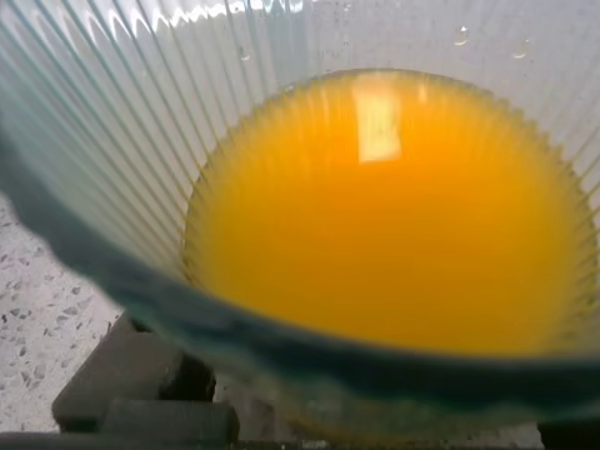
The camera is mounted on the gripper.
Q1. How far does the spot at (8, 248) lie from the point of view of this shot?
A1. The camera is 158 millimeters from the spot at (8, 248).

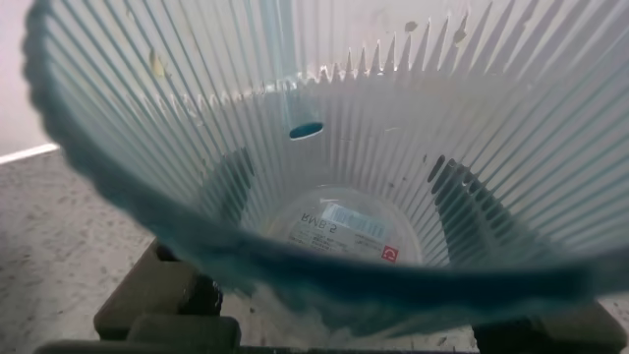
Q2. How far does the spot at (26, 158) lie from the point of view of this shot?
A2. The camera is 210 millimeters from the spot at (26, 158).

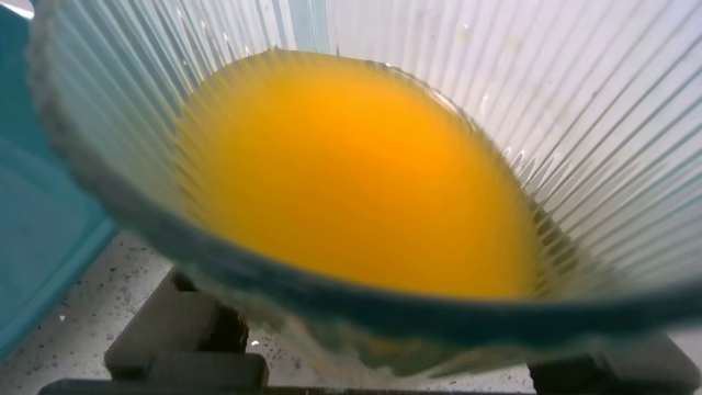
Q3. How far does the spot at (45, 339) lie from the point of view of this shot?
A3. The camera is 158 millimeters from the spot at (45, 339).

